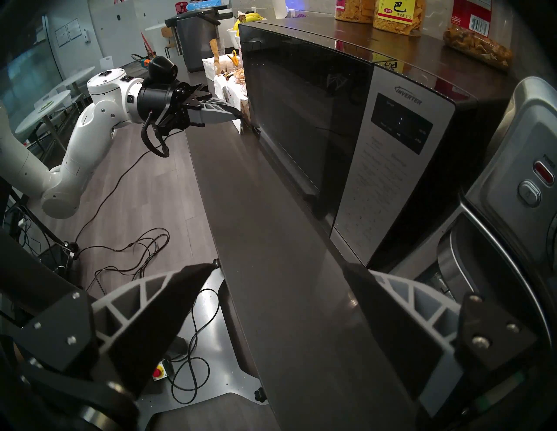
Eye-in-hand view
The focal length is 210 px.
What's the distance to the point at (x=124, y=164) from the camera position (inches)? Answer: I'd say 81.6 inches.
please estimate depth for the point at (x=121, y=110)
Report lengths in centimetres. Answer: Maybe 33.4 centimetres.
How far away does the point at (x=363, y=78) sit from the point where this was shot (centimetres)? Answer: 18.8 centimetres or so.
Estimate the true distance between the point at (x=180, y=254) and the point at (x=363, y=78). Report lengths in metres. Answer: It's about 1.429 metres.
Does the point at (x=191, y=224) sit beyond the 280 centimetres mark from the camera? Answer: No
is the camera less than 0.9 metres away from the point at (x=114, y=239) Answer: No
